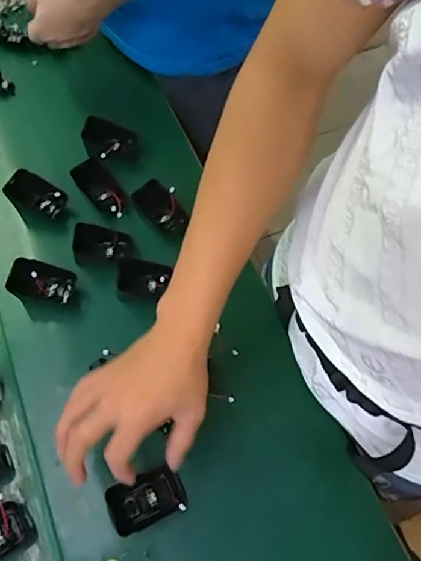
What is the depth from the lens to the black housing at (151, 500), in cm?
44.2
